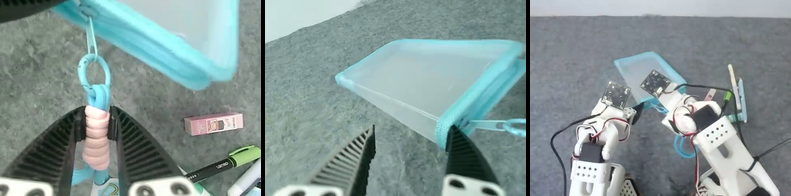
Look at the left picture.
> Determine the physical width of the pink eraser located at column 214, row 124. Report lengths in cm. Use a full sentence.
To grasp the pink eraser located at column 214, row 124, the gripper must open about 2 cm.
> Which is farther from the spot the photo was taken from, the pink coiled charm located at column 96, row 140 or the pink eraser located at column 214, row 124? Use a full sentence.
Of the pink coiled charm located at column 96, row 140 and the pink eraser located at column 214, row 124, the more remote from the camera is the pink eraser.
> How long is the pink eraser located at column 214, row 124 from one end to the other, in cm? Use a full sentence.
Measured end to end, the pink eraser located at column 214, row 124 is approximately 6 cm.
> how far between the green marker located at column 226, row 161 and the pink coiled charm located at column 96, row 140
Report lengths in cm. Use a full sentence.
The actual distance between the green marker located at column 226, row 161 and the pink coiled charm located at column 96, row 140 is close to 18 cm.
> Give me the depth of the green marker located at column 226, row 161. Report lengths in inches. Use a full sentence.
In this image, the depth of the green marker located at column 226, row 161 is roughly 9 in.
